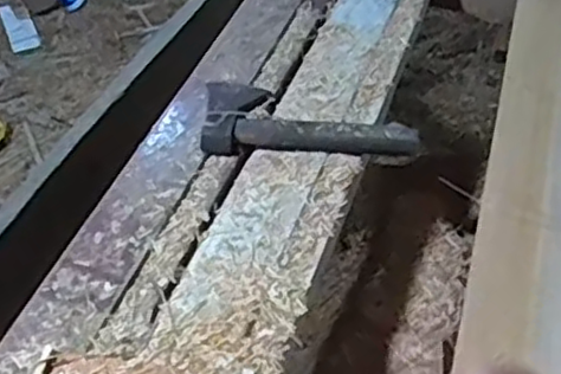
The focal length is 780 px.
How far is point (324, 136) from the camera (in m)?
0.990
